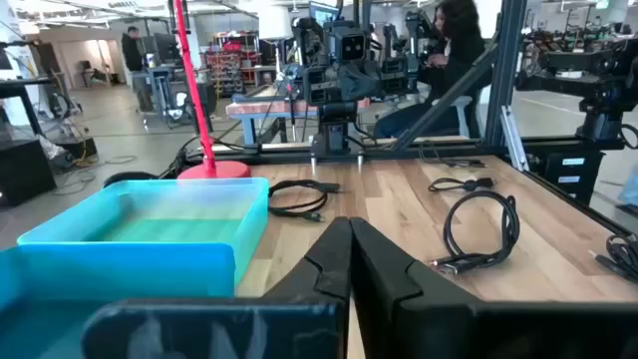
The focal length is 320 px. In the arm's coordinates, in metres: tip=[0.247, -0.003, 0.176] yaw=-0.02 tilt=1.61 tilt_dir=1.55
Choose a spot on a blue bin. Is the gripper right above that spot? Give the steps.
Blue bin: at (61, 279)
Where the gripper would land: below the image
Offset right in the image ~ -0.304 m
Offset up in the image ~ 0.204 m
Image right, in the arm's axes = (cos(yaw), sin(yaw)) = (cos(-0.02), sin(-0.02)) = (1.000, -0.020)
Image up, in the arm's axes = (-sin(yaw), cos(yaw)) = (0.020, 1.000)
Move = offset right * image right + offset up * image up = -0.304 * (1.000, -0.020) + 0.204 * (0.020, 1.000) = (-0.300, 0.210) m
New position = tip + move = (0.247, -0.003) + (-0.300, 0.210) = (-0.053, 0.207) m
Length of the move = sqrt((-0.300)**2 + 0.210**2) = 0.366 m
Lined up (within 0.02 m)? 0.366 >= 0.02, so no
